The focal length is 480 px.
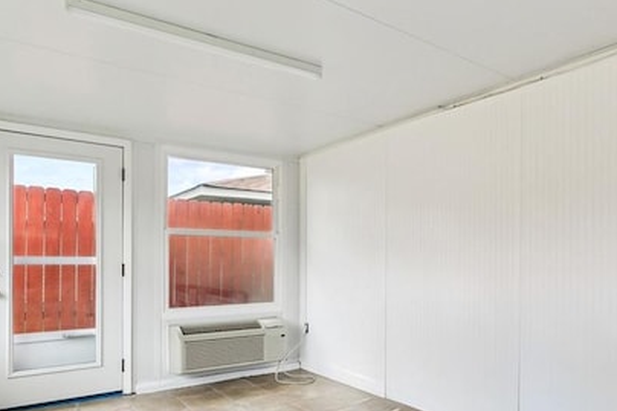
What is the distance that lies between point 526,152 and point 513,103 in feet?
1.09

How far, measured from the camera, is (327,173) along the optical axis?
476 cm

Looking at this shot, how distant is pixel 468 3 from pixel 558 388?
2113 millimetres

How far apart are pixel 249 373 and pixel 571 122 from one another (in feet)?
11.8

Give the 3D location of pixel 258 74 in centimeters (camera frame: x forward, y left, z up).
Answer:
(295, 28, 77)

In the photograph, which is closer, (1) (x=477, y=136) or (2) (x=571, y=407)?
(2) (x=571, y=407)

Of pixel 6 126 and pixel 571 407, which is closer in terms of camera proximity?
pixel 571 407

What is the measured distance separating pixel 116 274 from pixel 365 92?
2.60m

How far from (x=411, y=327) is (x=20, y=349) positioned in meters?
3.04

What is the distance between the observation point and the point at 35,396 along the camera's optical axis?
382 centimetres

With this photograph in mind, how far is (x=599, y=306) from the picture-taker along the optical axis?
2.42 meters

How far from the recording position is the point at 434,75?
9.61 feet

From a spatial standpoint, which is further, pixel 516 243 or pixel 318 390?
pixel 318 390

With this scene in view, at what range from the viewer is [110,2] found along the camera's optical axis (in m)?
2.24

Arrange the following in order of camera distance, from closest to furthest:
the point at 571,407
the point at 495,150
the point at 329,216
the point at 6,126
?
the point at 571,407
the point at 495,150
the point at 6,126
the point at 329,216

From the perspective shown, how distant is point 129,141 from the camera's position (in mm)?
4339

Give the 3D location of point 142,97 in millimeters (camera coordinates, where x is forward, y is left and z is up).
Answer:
(3422, 1103, 719)

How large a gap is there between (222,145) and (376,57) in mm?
2338

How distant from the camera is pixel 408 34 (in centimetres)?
242

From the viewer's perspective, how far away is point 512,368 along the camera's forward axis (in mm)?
2832

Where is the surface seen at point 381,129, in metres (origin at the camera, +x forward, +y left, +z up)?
(4.08, -0.63, 0.64)

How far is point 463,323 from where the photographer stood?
3.19 m

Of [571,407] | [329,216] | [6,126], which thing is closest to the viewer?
[571,407]
